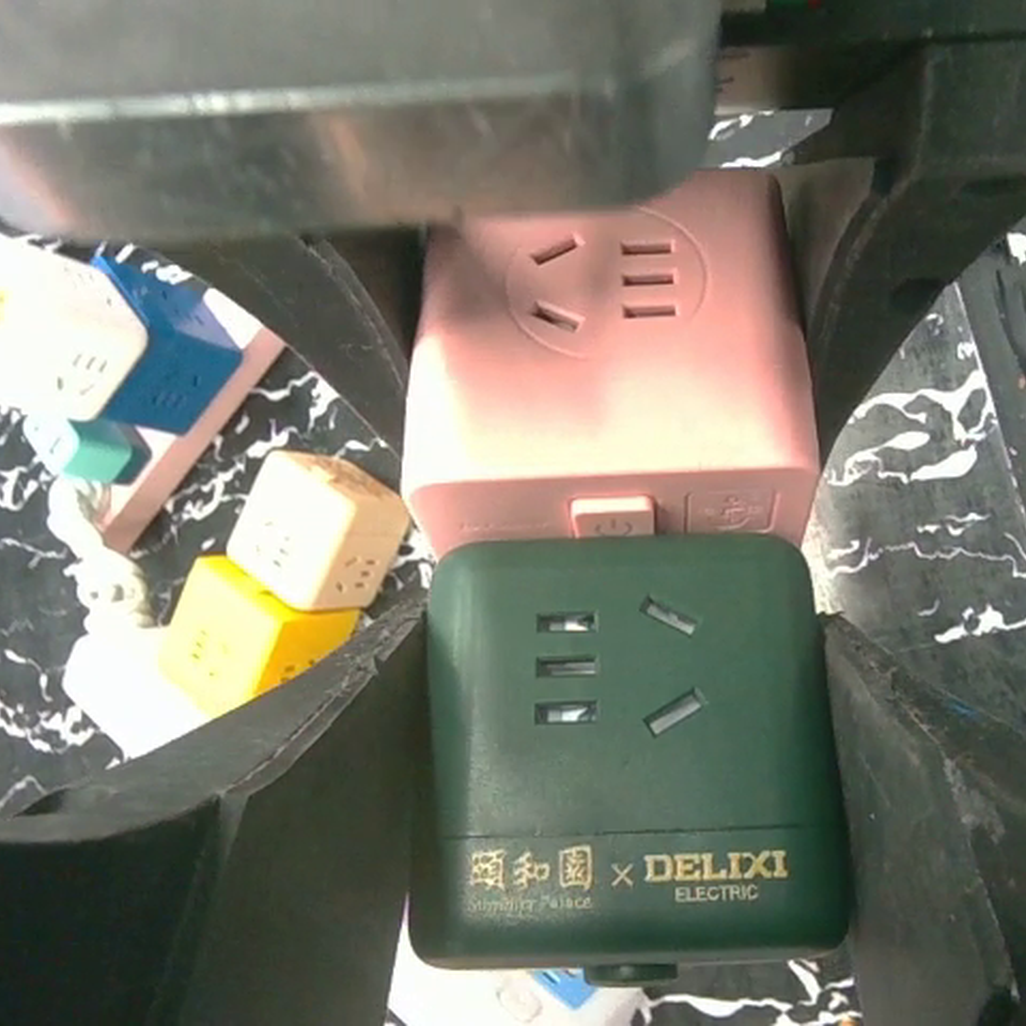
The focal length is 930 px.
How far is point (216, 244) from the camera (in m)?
0.11
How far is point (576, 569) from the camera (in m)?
0.13
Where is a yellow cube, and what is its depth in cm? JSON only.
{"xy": [242, 642], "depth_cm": 41.6}
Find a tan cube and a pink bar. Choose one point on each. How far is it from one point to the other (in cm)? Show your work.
Tan cube: at (323, 522), depth ≈ 41.5 cm
Pink bar: at (135, 501), depth ≈ 51.1 cm
Difference in the image plane ≈ 13.8 cm
Depth difference = 51.1 - 41.5 = 9.6 cm
Straight-line distance = √(difference in the image plane² + depth difference²) = √(13.8² + 9.6²) = 16.8 cm
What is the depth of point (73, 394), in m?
0.41
